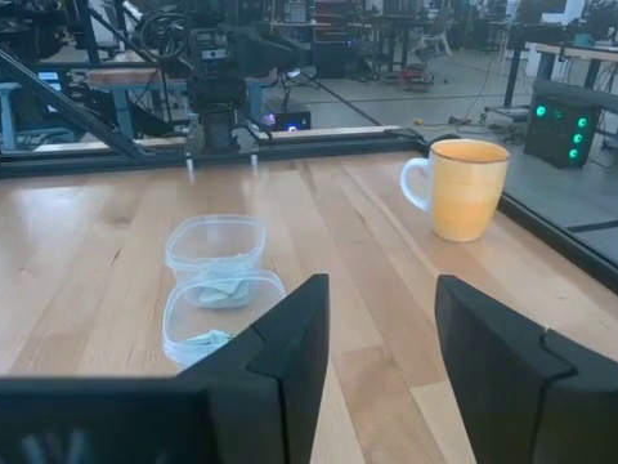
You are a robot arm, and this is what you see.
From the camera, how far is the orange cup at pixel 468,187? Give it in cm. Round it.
Close to 45 cm.

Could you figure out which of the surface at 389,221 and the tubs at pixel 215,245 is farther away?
The farther one is the surface at 389,221.

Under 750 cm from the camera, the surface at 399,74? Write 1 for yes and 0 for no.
1

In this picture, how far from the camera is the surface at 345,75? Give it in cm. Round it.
I'd estimate 513 cm.

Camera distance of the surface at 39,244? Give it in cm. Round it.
51 cm.

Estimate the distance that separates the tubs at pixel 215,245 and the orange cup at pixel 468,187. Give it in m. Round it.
They're about 0.28 m apart.

